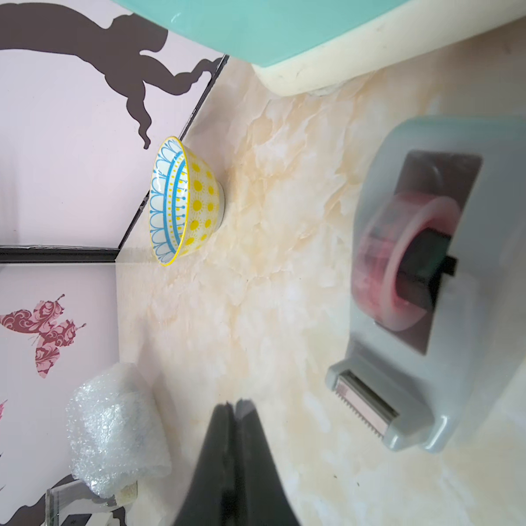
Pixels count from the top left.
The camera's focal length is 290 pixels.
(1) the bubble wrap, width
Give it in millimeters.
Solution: Around 145 mm
